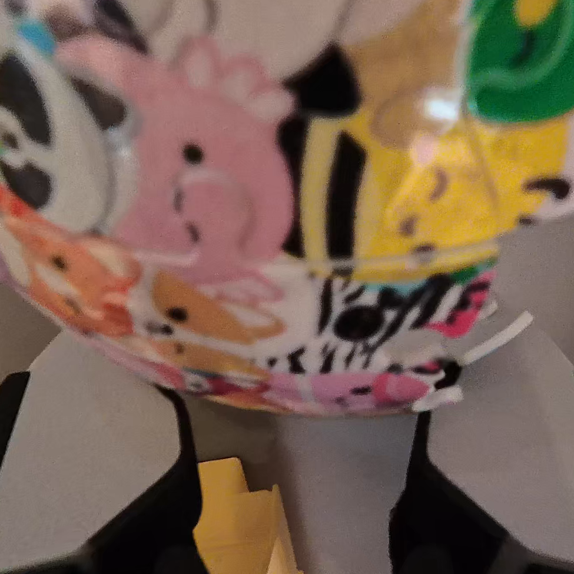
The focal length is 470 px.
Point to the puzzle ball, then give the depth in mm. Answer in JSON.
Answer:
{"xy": [234, 44], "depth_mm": 35}

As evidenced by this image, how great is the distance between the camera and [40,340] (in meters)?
0.188

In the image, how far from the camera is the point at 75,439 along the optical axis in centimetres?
7.6

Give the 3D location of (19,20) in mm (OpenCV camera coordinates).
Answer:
(-20, -20, 38)

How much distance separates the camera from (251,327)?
0.052 m

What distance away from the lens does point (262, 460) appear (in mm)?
221

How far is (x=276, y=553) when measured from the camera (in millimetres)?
175

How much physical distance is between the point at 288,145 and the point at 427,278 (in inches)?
0.78

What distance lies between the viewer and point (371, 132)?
3.8cm

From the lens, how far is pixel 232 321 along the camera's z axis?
52 mm

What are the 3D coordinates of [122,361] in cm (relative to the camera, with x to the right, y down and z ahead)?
(-2.3, 1.1, 6.9)

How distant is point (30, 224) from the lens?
0.050m

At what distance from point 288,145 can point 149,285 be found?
22mm
